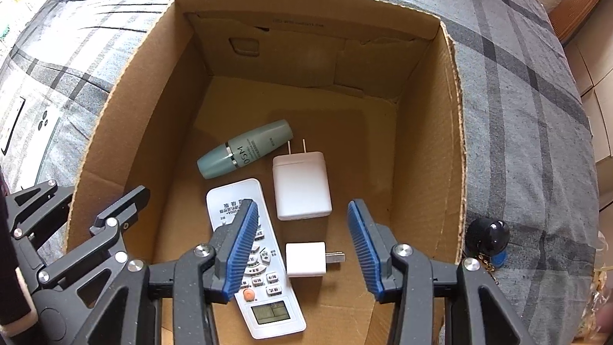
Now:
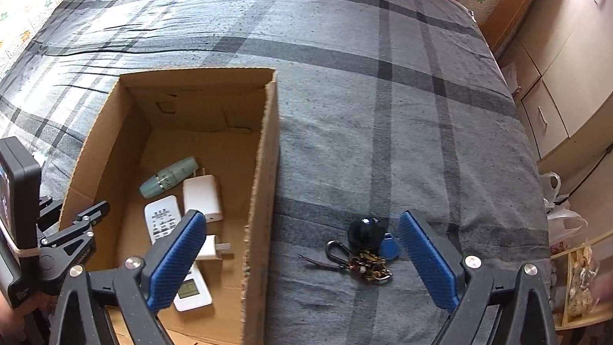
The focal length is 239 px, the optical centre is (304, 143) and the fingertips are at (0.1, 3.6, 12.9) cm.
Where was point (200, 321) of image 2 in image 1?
out of view
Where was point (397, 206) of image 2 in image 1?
[510, 207]
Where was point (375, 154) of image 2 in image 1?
[492, 144]
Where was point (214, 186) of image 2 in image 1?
[324, 168]
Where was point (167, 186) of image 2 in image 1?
[243, 163]
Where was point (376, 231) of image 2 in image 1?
[502, 238]
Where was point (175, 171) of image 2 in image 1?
[258, 141]
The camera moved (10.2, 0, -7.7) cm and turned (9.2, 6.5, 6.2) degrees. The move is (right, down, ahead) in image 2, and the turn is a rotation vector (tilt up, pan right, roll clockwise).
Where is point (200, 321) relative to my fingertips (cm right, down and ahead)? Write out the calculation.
Match in image 1: out of view, so can't triangulate
Estimated depth ≈ 19.5 cm
Right of the camera ≈ -11.7 cm
Down from the camera ≈ 20.1 cm
From the fingertips = (right, down, depth) − fingertips = (-11.7, 20.1, 19.5) − (0.1, 3.6, 12.9) = (-11.8, 16.5, 6.6) cm
Between the fingers? no
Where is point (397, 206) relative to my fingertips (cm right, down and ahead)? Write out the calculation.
Match in image 1: (510, 207)
Lens distortion: too large to triangulate
Estimated depth ≈ 27.8 cm
Right of the camera ≈ 11.7 cm
Down from the camera ≈ 7.9 cm
From the fingertips = (right, down, depth) − fingertips = (11.7, 7.9, 27.8) − (0.1, 3.6, 12.9) = (11.6, 4.3, 14.9) cm
Between the fingers? no
